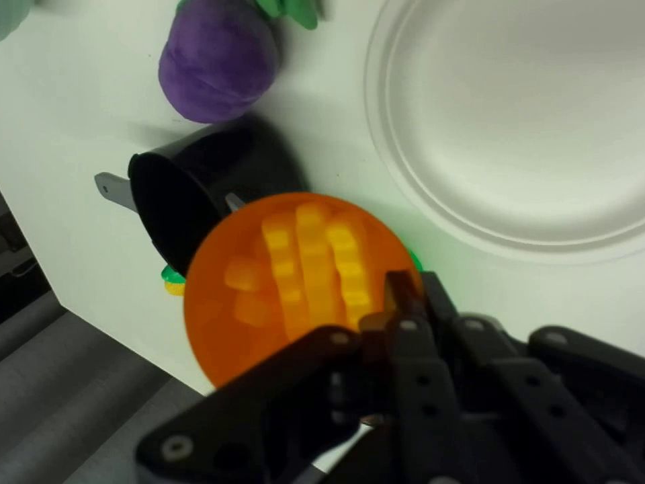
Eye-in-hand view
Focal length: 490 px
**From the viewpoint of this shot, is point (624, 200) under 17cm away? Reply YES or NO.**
NO.

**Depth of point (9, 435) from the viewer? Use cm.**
94.1

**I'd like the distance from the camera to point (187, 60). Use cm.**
28.4

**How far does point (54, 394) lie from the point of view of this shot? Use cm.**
99.2

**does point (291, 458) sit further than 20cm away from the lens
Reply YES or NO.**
NO.

